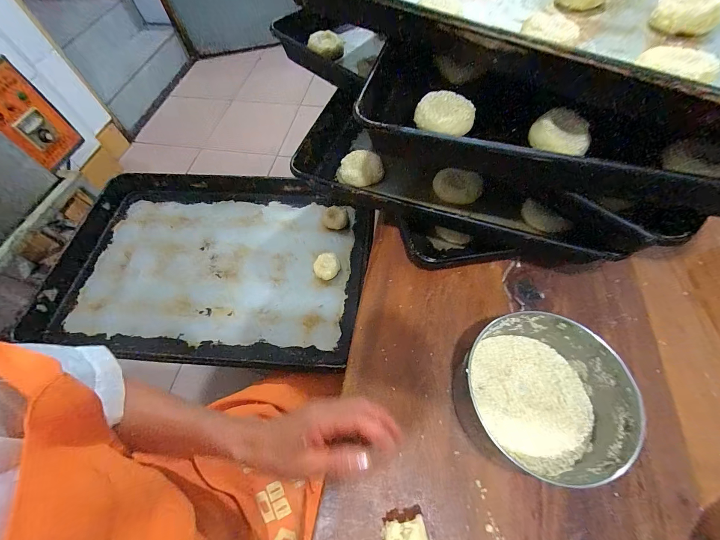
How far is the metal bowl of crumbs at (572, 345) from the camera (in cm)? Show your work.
Opposite edges: (455, 405), (644, 405)
True span ≈ 18.3 cm
Apparent span = 644 - 455 = 189 px
Focal length ≈ 310 px
Distance = focal length · true span / apparent span = 310 · 18.3 / 189 = 30.0 cm
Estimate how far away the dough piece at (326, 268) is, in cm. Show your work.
Opposite edges: (326, 252), (326, 281)
True span ≈ 5.6 cm
Apparent span = 281 - 252 = 29 px
Distance = focal length · true span / apparent span = 310 · 5.6 / 29 = 59.9 cm
